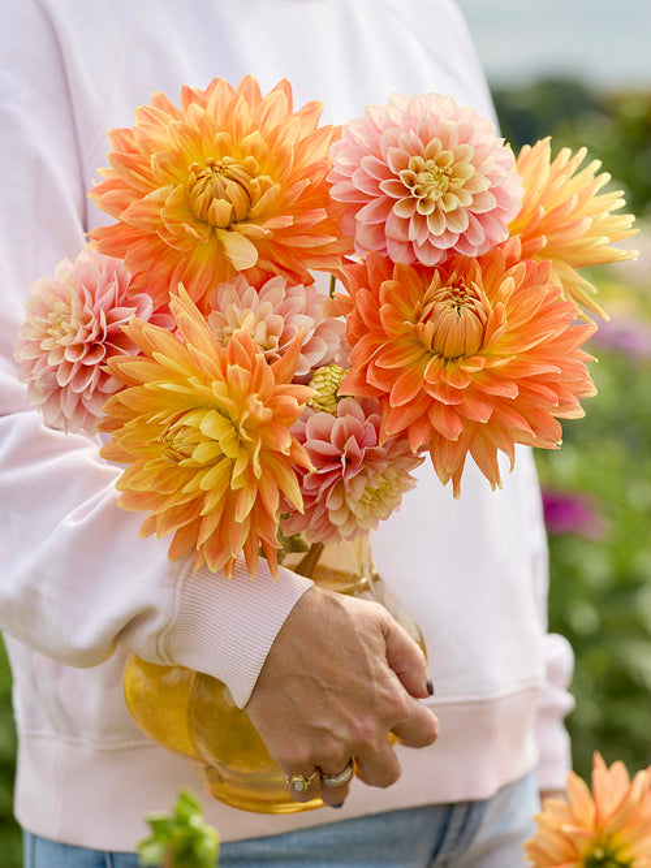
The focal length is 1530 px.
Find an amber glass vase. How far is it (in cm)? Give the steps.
Pixel: (212, 703)
Endpoints: (189, 758), (369, 542)
Apparent size = √((369 − 189)² + (758 − 542)²) = 281 px
Physical size ≈ 18.6 cm
Depth = focal length × physical size ÷ apparent size = 1530 × 18.6 ÷ 281 = 101.3 cm
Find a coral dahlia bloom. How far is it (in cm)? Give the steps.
Pixel: (205, 439)
Endpoints: (171, 301), (251, 574)
Apparent size = √((251 − 171)² + (574 − 301)²) = 284 px
Physical size ≈ 16.2 cm
Depth = focal length × physical size ÷ apparent size = 1530 × 16.2 ÷ 284 = 87.3 cm
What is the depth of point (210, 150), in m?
0.894
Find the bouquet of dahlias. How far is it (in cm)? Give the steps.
Pixel: (304, 358)
Endpoints: (27, 384), (626, 233)
Apparent size = √((626 − 27)² + (384 − 233)²) = 618 px
Physical size ≈ 36.0 cm
Depth = focal length × physical size ÷ apparent size = 1530 × 36.0 ÷ 618 = 89.1 cm
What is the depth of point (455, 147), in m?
0.891
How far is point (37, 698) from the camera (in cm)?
116.2
